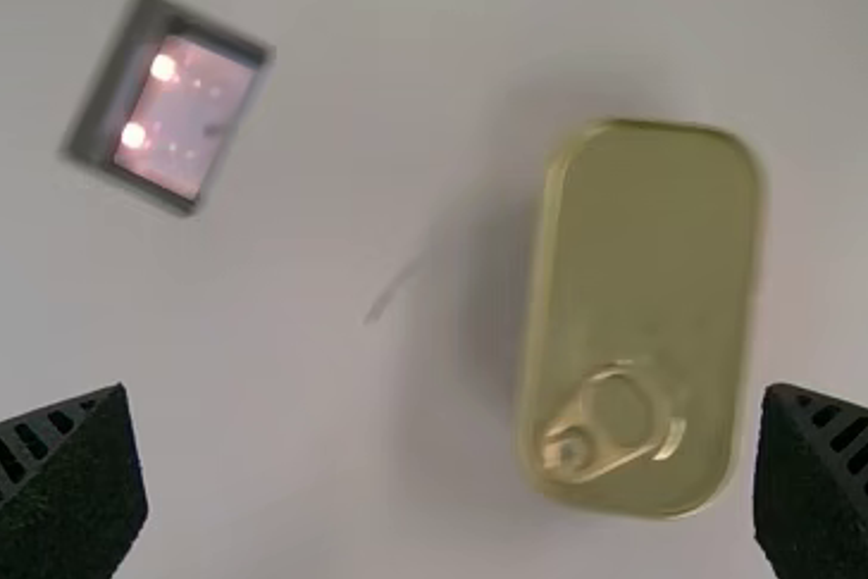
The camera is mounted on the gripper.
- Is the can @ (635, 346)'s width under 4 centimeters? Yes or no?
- no
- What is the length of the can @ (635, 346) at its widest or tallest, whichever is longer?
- 4 inches
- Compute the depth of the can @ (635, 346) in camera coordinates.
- 9 inches
